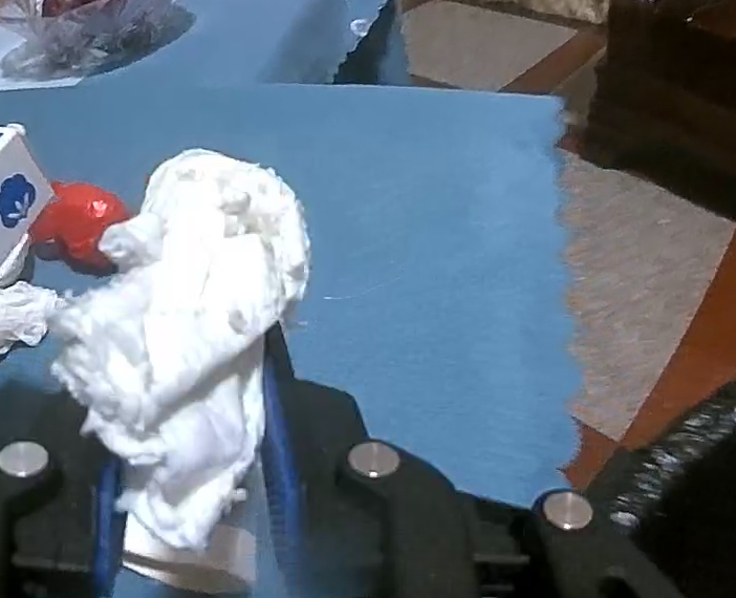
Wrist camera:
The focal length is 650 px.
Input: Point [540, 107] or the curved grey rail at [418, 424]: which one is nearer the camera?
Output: I can't tell, because I don't see any curved grey rail.
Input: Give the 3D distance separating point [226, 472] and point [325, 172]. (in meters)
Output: Roughly 0.366 metres.
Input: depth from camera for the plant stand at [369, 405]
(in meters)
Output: I can't answer that: there isn't a plant stand in the photo.
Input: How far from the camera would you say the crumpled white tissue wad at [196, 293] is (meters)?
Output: Roughly 0.109 metres.
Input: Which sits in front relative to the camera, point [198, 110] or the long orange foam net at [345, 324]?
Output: I don't see a long orange foam net.
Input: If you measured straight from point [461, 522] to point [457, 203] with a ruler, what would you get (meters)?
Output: Roughly 0.360 metres.
